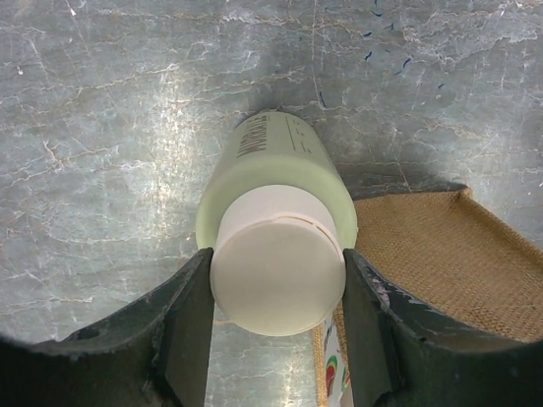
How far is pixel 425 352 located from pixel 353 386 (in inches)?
2.53

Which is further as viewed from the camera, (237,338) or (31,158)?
(237,338)

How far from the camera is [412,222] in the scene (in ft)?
0.863

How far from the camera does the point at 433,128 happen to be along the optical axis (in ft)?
0.928

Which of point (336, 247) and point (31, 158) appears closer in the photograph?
point (336, 247)

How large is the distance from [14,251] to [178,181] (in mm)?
143

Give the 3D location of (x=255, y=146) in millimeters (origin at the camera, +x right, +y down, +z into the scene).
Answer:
(-7, -26, 176)

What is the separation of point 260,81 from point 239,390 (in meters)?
0.286

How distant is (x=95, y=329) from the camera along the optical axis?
77mm

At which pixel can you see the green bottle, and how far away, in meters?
(279,168), 0.155 meters

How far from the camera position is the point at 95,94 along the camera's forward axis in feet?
0.865

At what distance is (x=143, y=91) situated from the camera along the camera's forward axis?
0.264m

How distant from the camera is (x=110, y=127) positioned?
27.2 cm

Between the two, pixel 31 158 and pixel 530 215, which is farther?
pixel 530 215

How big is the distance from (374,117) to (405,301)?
8.22 inches

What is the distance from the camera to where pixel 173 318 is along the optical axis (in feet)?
0.280

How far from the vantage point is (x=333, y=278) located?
129 mm

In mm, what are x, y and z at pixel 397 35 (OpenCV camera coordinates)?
(86, -114, 258)
